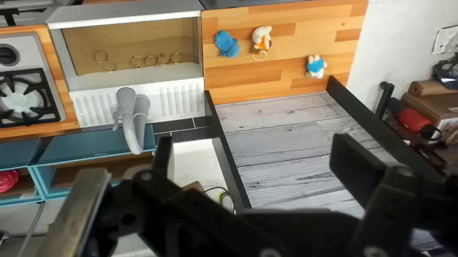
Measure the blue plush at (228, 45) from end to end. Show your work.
Actual size: about 6.8 cm
Opposite edges: (220, 30), (234, 57)
Apparent size = sqrt((234 - 220)^2 + (57 - 30)^2) = 30 px
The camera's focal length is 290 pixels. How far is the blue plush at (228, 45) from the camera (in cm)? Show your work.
Depth = focal length * actual size / apparent size = 290 * 6.8 / 30 = 65.7 cm
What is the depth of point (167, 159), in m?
0.129
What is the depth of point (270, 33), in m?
0.698
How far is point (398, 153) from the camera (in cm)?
59.3
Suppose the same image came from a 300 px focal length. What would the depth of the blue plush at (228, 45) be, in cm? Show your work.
Depth = focal length * actual size / apparent size = 300 * 6.8 / 30 = 68.0 cm
